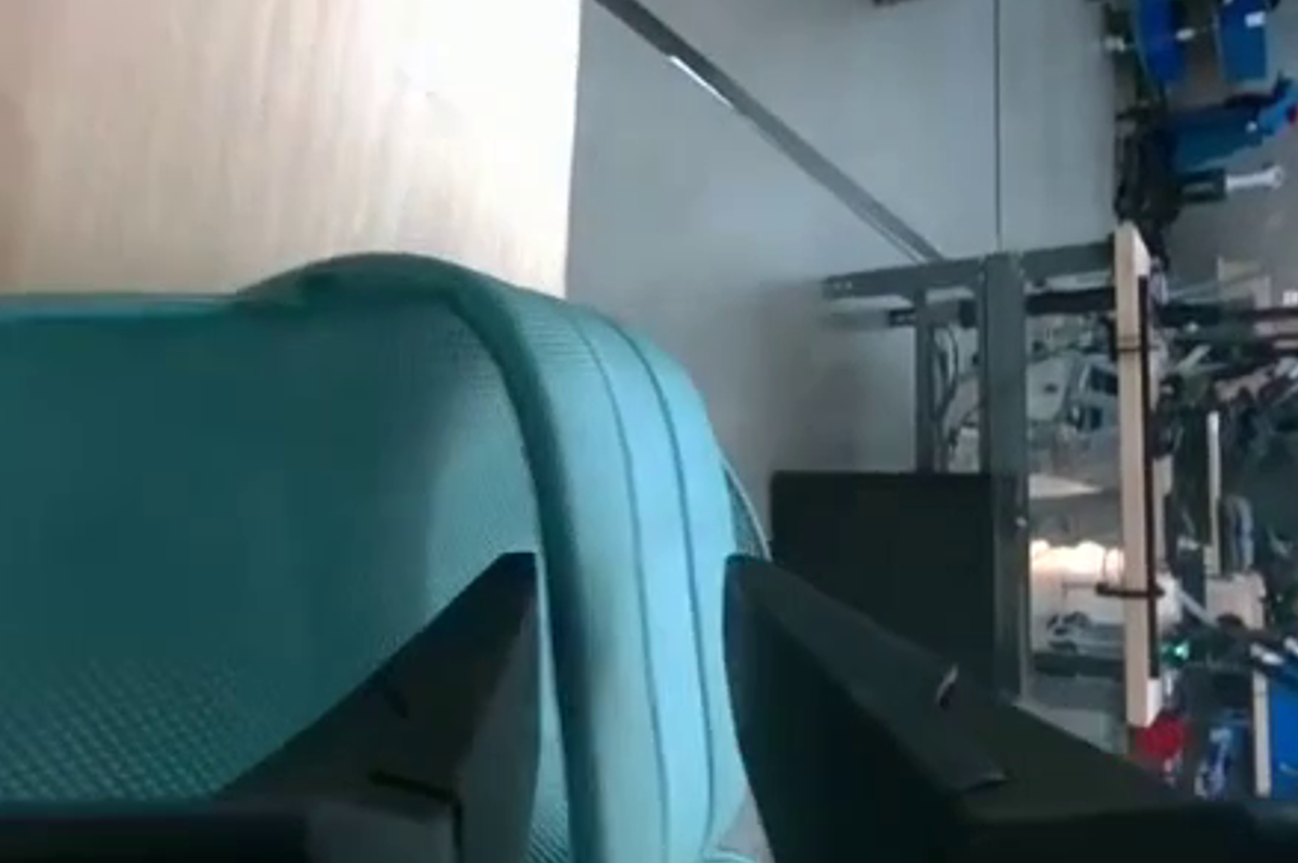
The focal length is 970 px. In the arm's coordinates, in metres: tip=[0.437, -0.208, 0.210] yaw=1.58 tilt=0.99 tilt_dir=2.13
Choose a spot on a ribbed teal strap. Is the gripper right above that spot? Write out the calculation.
Ribbed teal strap: at (637, 568)
Going straight down, the gripper lands at: (603, 588)
Offset right in the image ≈ 0.009 m
Offset up in the image ≈ 0.002 m
Image right, in the arm's axes = (cos(yaw), sin(yaw)) = (cos(1.58), sin(1.58)) = (-0.009, 1.000)
Image up, in the arm's axes = (-sin(yaw), cos(yaw)) = (-1.000, -0.009)
Move = offset right · image right + offset up · image up = 0.009 · (-0.009, 1.000) + 0.002 · (-1.000, -0.009) = (-0.002, 0.009) m
Goal = tip + move = (0.437, -0.208) + (-0.002, 0.009) = (0.435, -0.199) m
Distance to move = √((-0.002)² + 0.009²) = 0.009 m
Lined up (within 0.02 m)? 0.009 < 0.02, so yes
